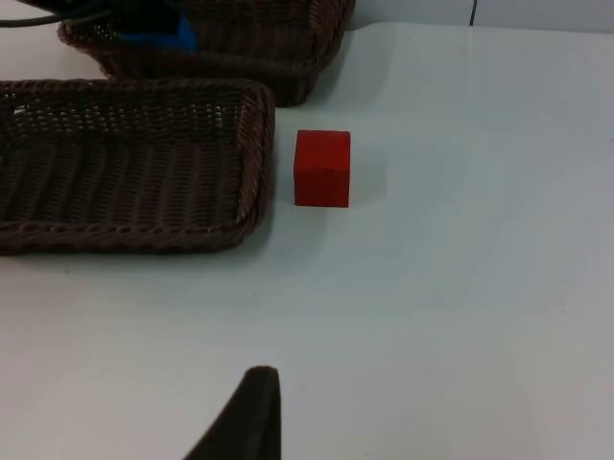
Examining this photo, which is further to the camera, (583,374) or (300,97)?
(300,97)

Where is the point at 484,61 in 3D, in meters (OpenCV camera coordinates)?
(0.201, -0.209, 0.664)

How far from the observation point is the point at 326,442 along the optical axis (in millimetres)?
386

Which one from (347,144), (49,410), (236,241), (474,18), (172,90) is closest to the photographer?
(49,410)

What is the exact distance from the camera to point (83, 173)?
541 millimetres

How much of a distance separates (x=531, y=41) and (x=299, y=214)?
379mm

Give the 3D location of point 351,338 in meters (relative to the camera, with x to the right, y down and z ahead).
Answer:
(0.034, 0.069, 0.436)

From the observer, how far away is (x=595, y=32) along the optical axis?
698 millimetres

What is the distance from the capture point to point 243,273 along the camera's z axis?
47.9 cm

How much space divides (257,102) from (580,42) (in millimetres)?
407

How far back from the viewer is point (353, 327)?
1.452 ft

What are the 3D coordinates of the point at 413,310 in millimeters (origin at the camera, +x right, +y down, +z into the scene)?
(83, 49, 451)

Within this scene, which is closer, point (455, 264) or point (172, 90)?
point (455, 264)

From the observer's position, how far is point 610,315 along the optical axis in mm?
444

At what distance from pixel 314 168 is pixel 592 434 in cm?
28.1

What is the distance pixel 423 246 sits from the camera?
19.38 inches

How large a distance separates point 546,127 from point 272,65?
27.7 centimetres

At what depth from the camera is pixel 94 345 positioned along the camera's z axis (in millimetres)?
439

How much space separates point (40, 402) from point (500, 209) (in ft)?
1.30

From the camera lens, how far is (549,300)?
0.45m

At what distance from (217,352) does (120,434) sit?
8.4 cm

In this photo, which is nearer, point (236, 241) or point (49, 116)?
point (236, 241)

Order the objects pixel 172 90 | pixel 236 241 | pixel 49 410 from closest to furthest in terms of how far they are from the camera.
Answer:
pixel 49 410 → pixel 236 241 → pixel 172 90
